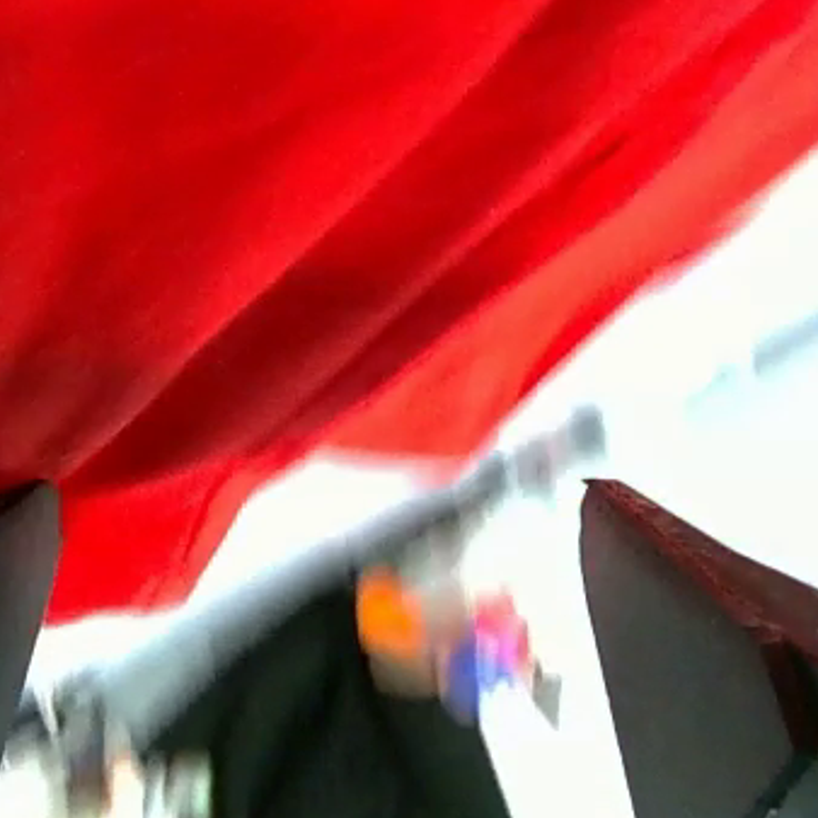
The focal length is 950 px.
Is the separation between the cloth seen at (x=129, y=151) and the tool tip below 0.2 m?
yes
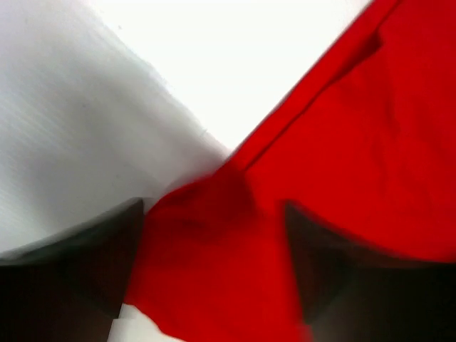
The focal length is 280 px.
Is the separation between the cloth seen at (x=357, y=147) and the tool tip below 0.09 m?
no
